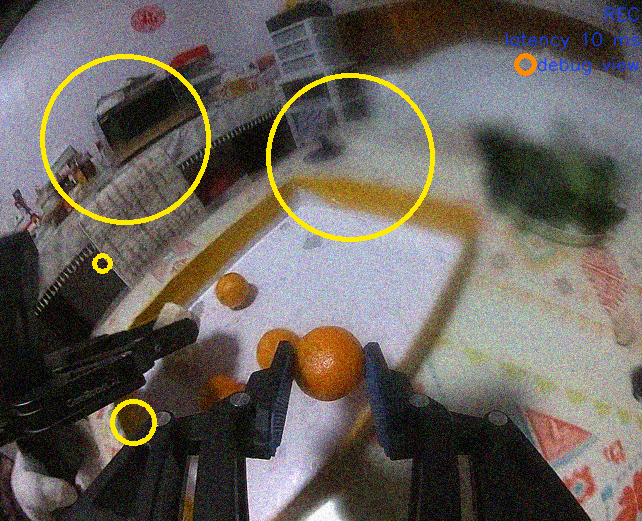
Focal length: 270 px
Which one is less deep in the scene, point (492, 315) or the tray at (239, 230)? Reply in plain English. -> Pretty sure it's point (492, 315).
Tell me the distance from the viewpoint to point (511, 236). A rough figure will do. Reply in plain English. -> 22 cm from the camera.
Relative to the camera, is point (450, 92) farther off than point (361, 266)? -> yes
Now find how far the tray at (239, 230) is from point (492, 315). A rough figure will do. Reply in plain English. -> About 27 cm apart.
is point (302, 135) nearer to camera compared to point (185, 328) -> no
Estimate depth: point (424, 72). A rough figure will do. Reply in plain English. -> Estimated at 35 cm.
